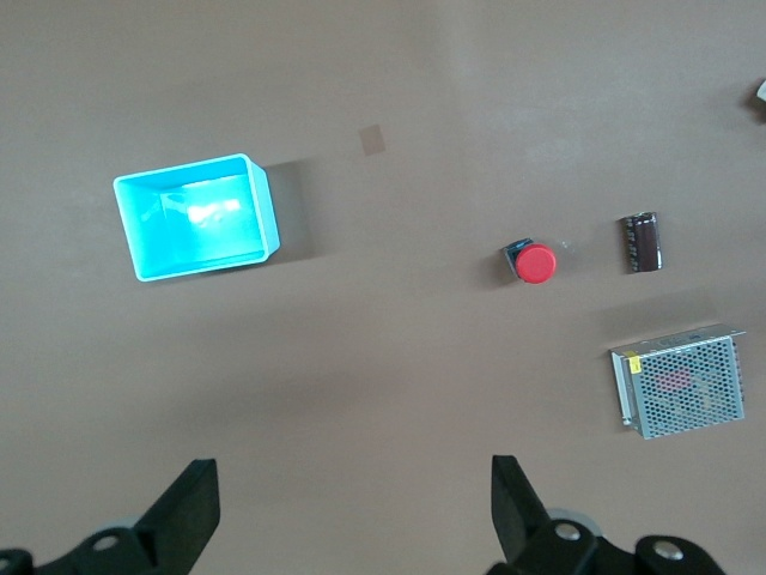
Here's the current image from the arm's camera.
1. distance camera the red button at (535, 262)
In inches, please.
I'd say 17.8 inches.
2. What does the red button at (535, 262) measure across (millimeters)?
Approximately 38 millimeters.
